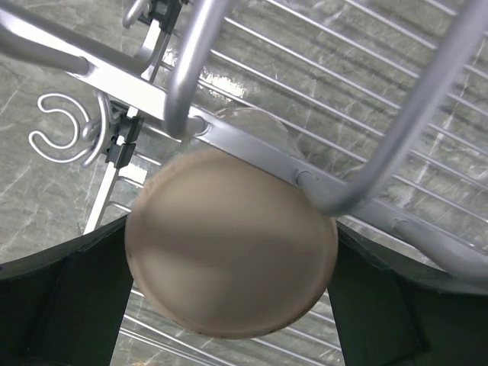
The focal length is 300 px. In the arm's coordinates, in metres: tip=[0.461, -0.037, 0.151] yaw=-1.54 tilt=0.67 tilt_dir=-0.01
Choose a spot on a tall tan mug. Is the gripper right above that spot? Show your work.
Tall tan mug: at (231, 249)
Where the gripper would land: (231, 220)
Offset right in the image ≈ 0.001 m
Offset up in the image ≈ 0.006 m (as if seen from straight overhead; perspective puts the point's pixel below the landing spot)
Image right, in the arm's axes = (cos(yaw), sin(yaw)) = (cos(-1.54), sin(-1.54)) = (0.031, -1.000)
Image up, in the arm's axes = (-sin(yaw), cos(yaw)) = (1.000, 0.031)
Move = offset right * image right + offset up * image up = 0.001 * (0.031, -1.000) + 0.006 * (1.000, 0.031) = (0.006, -0.001) m
Target = tip + move = (0.461, -0.037) + (0.006, -0.001) = (0.467, -0.038) m
Length of the move = sqrt(0.006^2 + (-0.001)^2) = 0.006 m
Lined up (within 0.02 m)? 0.006 < 0.02, so yes
